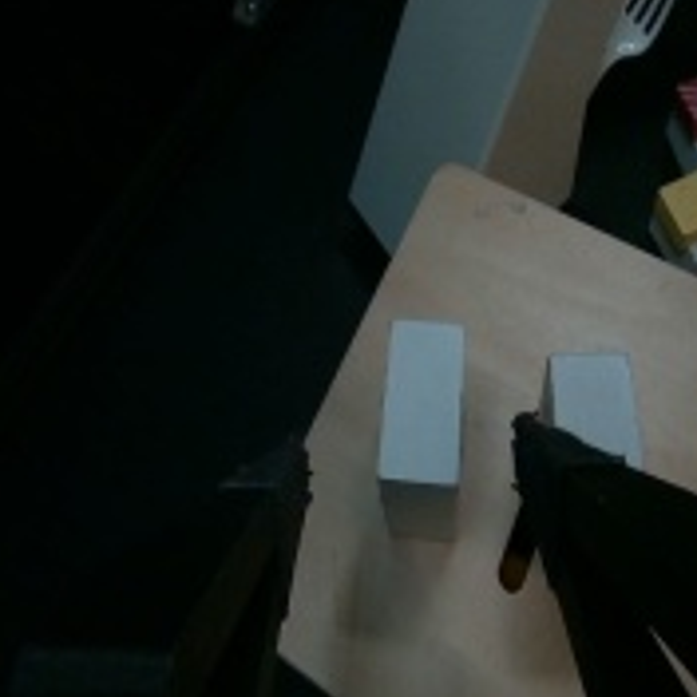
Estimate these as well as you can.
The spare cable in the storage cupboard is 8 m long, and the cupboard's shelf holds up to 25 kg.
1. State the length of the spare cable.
8 m
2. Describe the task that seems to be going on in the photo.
The gripper seems to be about to pick up or place a pale rectangular block on the board.
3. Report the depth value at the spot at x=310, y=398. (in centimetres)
31 cm
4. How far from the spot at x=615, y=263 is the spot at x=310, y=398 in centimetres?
16 cm
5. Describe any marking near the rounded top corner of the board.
There are a few faint, dark scuff-like marks near the rounded corner.
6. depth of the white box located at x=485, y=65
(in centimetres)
25 cm
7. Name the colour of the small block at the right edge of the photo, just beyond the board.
The small block at the right edge is yellow.
